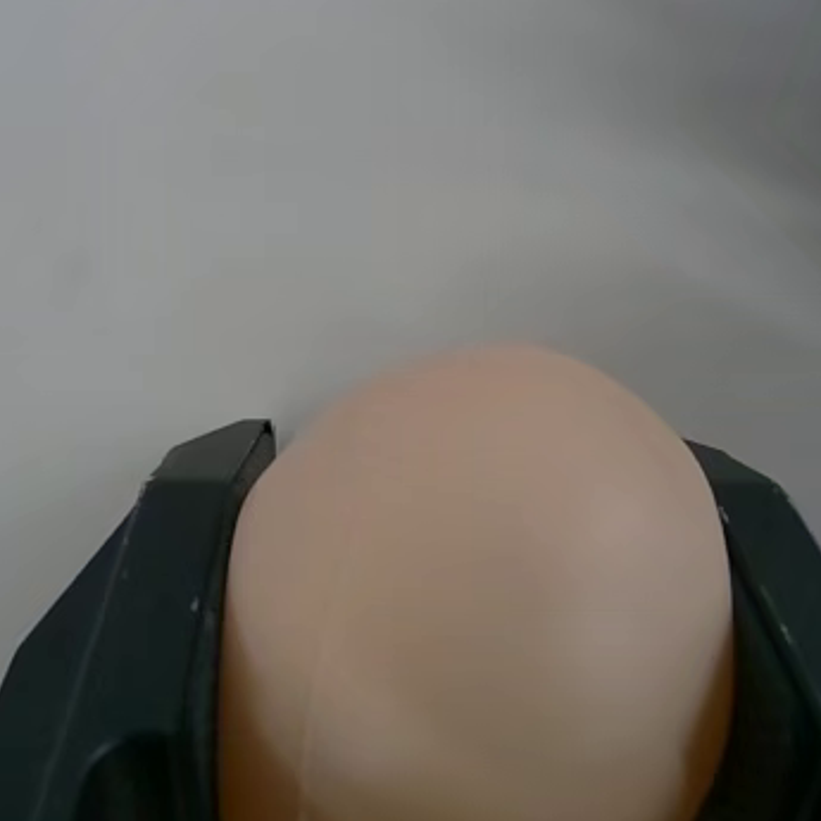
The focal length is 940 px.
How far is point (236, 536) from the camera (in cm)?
7.0
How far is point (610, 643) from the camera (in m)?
0.061
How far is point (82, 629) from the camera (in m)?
0.061
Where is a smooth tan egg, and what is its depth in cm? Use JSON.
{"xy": [474, 715], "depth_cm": 6.0}
